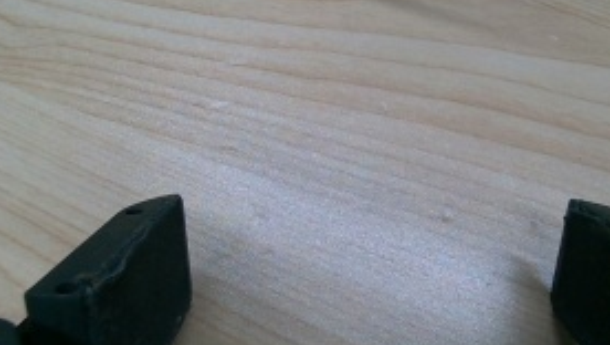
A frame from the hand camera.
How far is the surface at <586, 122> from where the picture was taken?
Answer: Around 0.121 m.
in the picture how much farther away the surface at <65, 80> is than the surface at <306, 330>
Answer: Estimated 0.039 m.
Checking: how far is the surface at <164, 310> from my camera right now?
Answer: The depth is 0.081 m.
